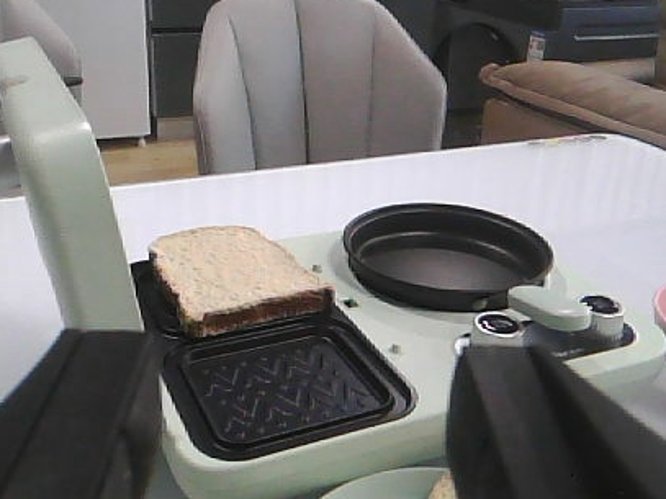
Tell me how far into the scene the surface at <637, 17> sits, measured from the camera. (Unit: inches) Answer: 84.0 in
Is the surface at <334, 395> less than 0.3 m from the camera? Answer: no
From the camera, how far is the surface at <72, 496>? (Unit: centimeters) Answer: 8.1 cm
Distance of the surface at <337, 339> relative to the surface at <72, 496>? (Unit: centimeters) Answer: 46.7 cm
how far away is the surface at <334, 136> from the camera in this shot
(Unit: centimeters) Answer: 151.7 cm
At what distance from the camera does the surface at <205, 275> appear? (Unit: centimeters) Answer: 58.0 cm
